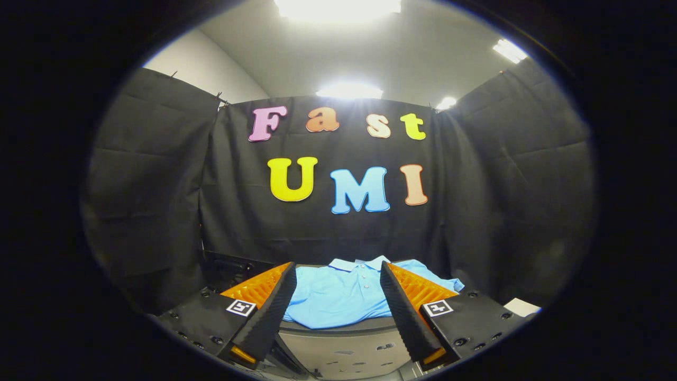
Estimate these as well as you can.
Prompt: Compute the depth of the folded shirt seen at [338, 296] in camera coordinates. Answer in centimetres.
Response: Somewhere near 29.8 centimetres.

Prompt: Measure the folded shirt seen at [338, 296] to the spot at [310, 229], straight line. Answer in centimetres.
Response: The distance is about 73.9 centimetres.

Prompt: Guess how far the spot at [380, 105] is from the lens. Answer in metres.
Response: Estimated at 1.131 metres.

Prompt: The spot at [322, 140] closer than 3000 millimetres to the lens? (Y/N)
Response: Y

